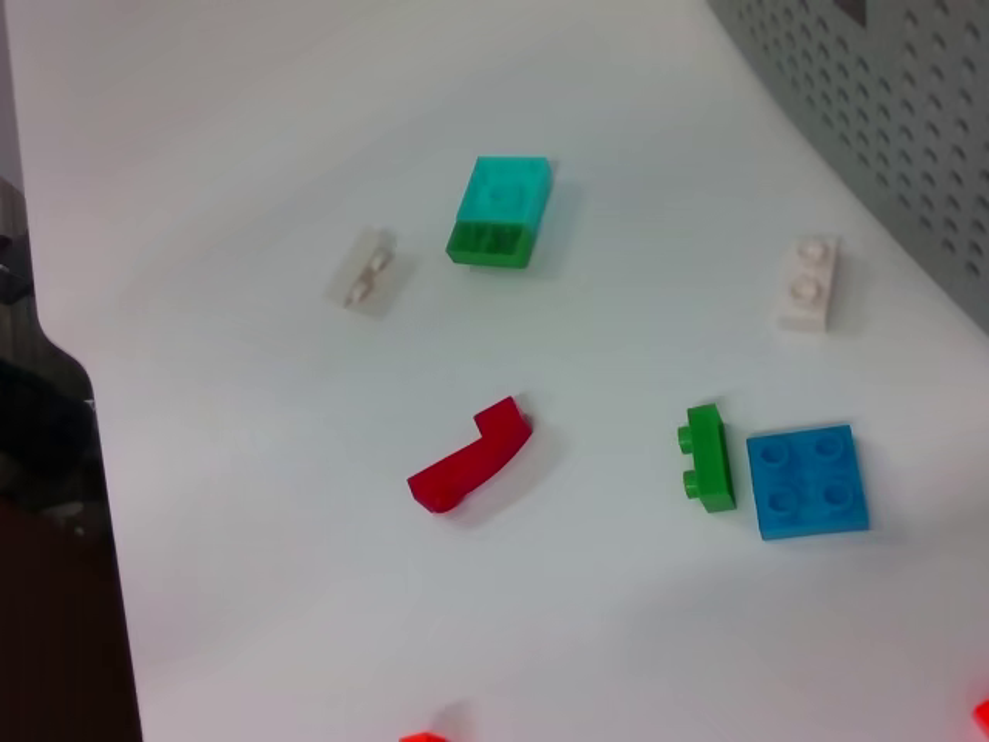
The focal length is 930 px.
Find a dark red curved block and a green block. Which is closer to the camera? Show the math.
Dark red curved block: at (472, 455), depth ≈ 33.2 cm
Green block: at (710, 455), depth ≈ 30.0 cm
Depths: 30.0 < 33.2
Closer to the camera: green block
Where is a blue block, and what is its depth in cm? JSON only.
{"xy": [807, 481], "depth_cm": 29.0}
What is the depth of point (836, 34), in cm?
26.9
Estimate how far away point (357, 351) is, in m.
0.390
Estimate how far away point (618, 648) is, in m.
0.297
